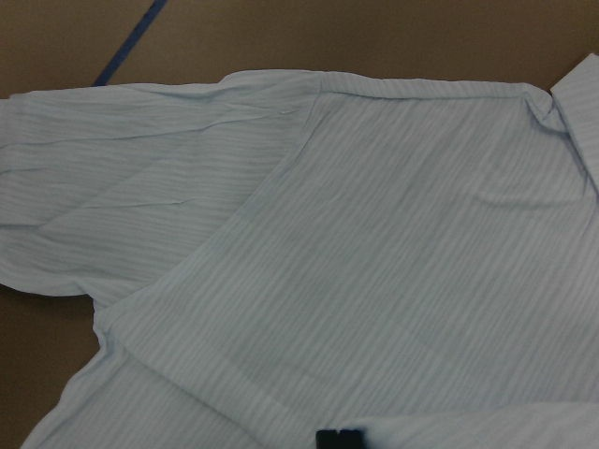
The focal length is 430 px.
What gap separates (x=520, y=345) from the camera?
248 mm

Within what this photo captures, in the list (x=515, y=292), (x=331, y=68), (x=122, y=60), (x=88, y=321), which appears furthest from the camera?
(x=122, y=60)

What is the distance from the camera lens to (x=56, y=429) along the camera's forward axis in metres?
0.267

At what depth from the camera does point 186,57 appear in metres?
0.332

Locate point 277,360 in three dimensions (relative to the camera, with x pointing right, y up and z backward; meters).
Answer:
(-0.014, -0.084, -0.264)

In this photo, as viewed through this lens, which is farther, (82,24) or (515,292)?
(82,24)

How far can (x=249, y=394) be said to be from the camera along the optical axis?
25.9 centimetres

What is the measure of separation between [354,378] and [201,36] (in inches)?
10.73

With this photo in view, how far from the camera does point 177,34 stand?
339 mm

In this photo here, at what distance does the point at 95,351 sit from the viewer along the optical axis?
0.281 metres

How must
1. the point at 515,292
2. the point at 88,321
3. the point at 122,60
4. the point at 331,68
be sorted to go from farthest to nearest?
the point at 122,60, the point at 331,68, the point at 88,321, the point at 515,292

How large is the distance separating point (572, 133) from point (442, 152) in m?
0.080

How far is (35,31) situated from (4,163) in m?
0.119

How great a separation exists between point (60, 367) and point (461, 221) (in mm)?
275

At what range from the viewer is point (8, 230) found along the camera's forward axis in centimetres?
31.2

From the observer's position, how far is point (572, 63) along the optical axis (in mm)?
290

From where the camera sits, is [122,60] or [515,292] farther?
[122,60]

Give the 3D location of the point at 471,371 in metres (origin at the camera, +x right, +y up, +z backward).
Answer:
(0.098, -0.085, -0.248)

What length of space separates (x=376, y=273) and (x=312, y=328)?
0.053m

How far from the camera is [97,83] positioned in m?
0.337

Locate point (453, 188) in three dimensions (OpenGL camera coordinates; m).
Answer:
(0.098, 0.022, -0.278)

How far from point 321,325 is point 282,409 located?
54 mm

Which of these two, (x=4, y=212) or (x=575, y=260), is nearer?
(x=575, y=260)
